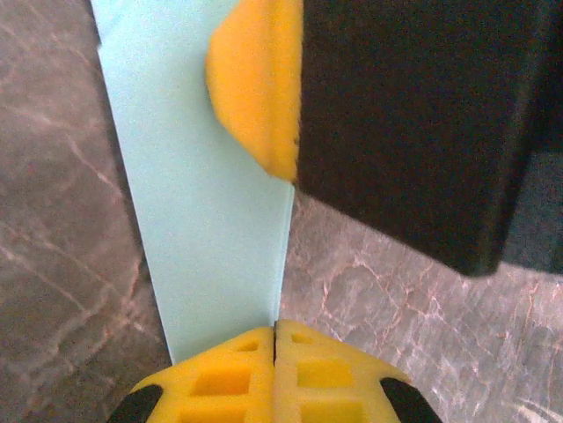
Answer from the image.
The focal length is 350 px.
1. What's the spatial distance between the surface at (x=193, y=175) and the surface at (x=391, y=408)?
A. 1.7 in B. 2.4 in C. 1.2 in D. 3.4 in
B.
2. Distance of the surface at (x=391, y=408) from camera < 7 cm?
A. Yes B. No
A.
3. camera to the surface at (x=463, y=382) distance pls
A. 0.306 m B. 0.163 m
B.
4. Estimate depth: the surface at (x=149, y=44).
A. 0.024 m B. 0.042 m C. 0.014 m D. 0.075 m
D.
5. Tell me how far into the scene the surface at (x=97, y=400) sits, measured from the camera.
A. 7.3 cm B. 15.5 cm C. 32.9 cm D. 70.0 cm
A.
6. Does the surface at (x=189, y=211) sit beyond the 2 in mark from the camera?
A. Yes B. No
A.
